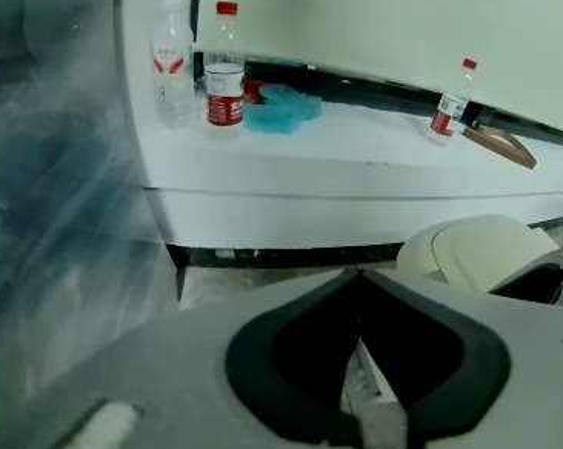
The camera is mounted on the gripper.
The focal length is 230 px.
Check if point column 213, row 292 is closer to camera than point column 479, row 263. -> no
What's the range from the camera to point column 368, row 53 in centimeters? Round it. -> about 41 cm
In this image, is point column 511, row 0 over 9.3 cm away from the camera? -> yes
Distance from point column 368, row 53 to point column 360, row 149 in centimeters? Round it. -> about 25 cm
What's the camera's distance to point column 453, row 31 in centimeters? Round it. -> about 33 cm
How far away does point column 385, row 205 sit from the point where this was shot in centimeters? Round it. -> about 50 cm
Is point column 360, row 149 more than 80 cm from where the picture was taken? -> no
